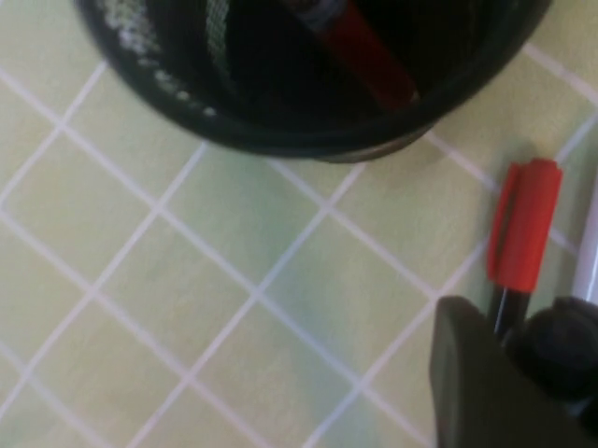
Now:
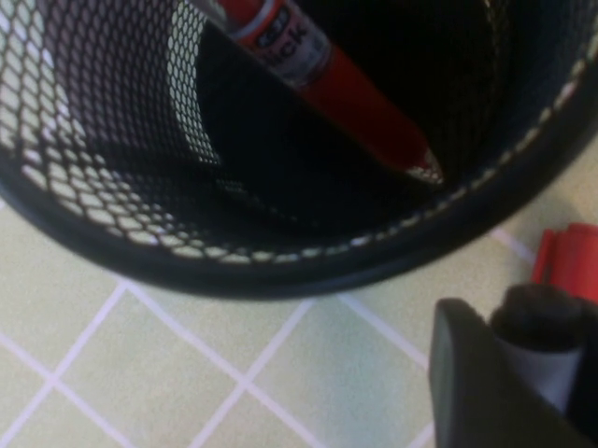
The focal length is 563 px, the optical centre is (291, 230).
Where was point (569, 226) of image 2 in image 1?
[532, 160]
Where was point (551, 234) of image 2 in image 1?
[517, 167]
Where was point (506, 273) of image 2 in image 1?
[476, 201]
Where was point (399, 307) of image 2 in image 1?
[384, 229]
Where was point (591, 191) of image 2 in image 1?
[550, 131]
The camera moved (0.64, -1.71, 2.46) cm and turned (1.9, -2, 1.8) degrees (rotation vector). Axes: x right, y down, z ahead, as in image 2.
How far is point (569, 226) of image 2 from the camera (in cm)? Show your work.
Same point in image 1: (532, 160)
Lens distortion: small
Without the rotation = (532, 160) rotated by (-1.9, 2, -1.8) degrees = (553, 170)
Parallax in y = 170 - 226 = -56 px
Pixels from centre = 170 - 230 = -60 px
Depth = (focal length * move down - pixels from centre * move ahead) / parallax = (563 * (-1.71) - (-60) * 2.46) / (-56) = (-962.73 - (-147.6)) / (-56) = -815.13 / (-56) = 14.6 cm
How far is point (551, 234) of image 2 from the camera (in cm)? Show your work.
Same point in image 1: (517, 167)
Lens distortion: small
Without the rotation = (517, 167) rotated by (-1.9, 2, -1.8) degrees = (538, 178)
Parallax in y = 178 - 234 = -56 px
Pixels from centre = 178 - 230 = -52 px
Depth = (focal length * move down - pixels from centre * move ahead) / parallax = (563 * (-1.71) - (-52) * 2.46) / (-56) = (-962.73 - (-127.92)) / (-56) = -834.81 / (-56) = 14.9 cm
